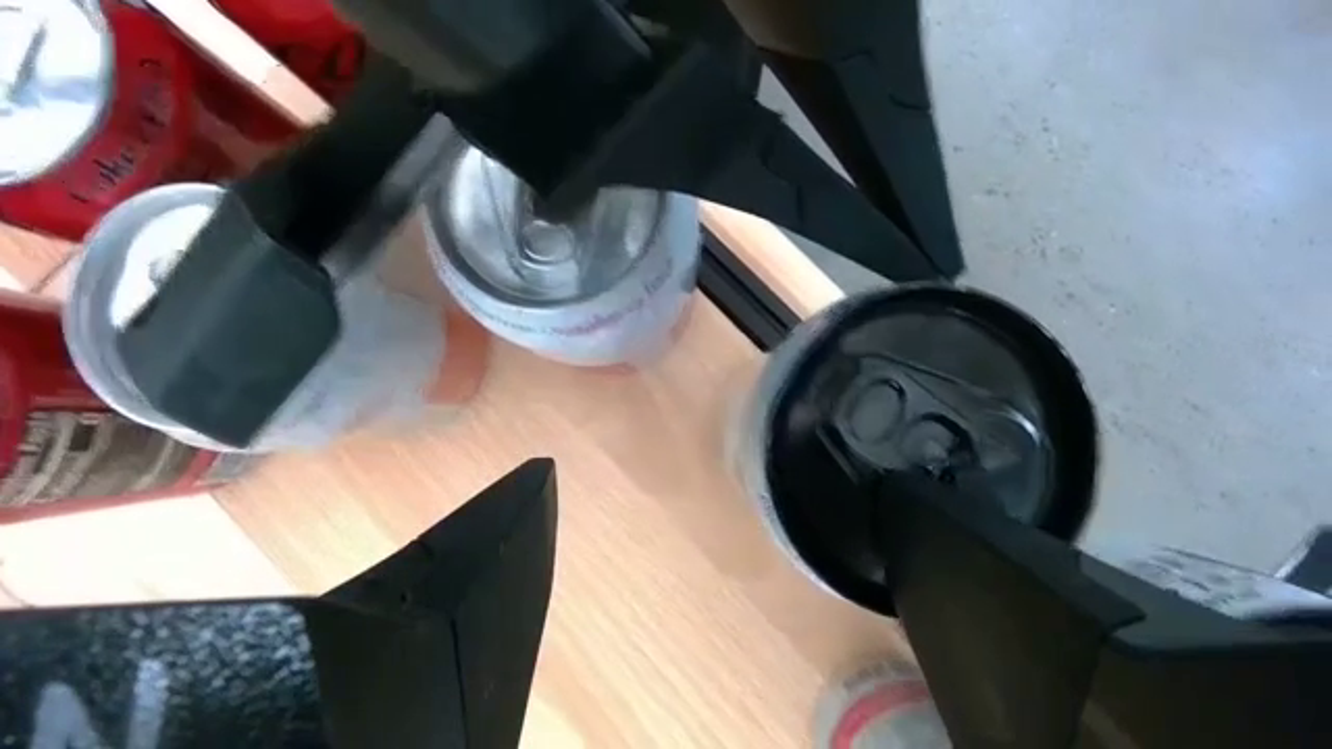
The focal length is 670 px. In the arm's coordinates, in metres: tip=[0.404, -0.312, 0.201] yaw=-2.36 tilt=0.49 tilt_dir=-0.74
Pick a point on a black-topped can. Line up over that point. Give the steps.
Black-topped can: at (929, 450)
Spot straight below the gripper: (739, 493)
Offset right in the picture: about 0.031 m
Offset up in the picture: about 0.006 m
Picture right, in the arm's axes = (cos(yaw), sin(yaw)) = (cos(-2.36), sin(-2.36)) = (-0.710, -0.704)
Picture up, in the arm's axes = (-sin(yaw), cos(yaw)) = (0.704, -0.710)
Move = offset right * picture right + offset up * picture up = 0.031 * (-0.710, -0.704) + 0.006 * (0.704, -0.710) = (-0.018, -0.026) m
Target = tip + move = (0.404, -0.312) + (-0.018, -0.026) = (0.386, -0.338) m
Distance to move = sqrt((-0.018)^2 + (-0.026)^2) = 0.032 m
Lined up to begin with (within 0.02 m)? 0.032 >= 0.02, so no
